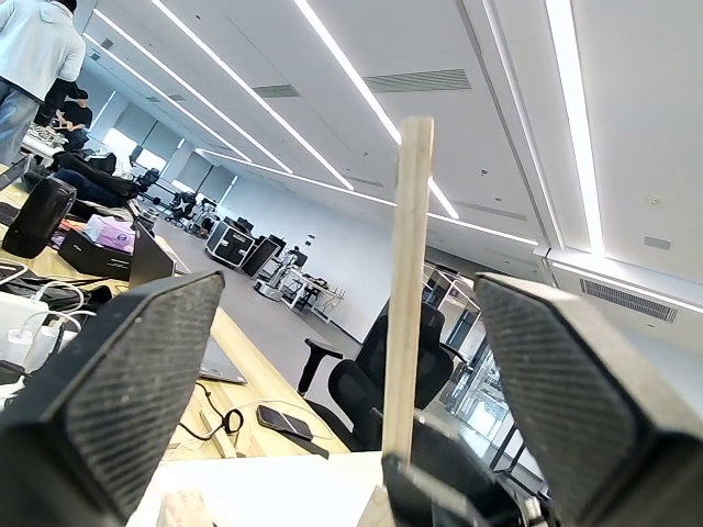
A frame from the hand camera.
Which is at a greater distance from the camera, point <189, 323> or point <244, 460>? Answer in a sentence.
Point <244, 460> sits farther back.
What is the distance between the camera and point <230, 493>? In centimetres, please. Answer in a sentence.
Point <230, 493> sits about 50.9 cm away.
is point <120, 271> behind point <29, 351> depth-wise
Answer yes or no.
Yes
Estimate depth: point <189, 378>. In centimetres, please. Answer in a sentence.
The camera is 7.8 cm from point <189, 378>.
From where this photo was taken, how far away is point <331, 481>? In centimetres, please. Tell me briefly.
68.2 cm, roughly.
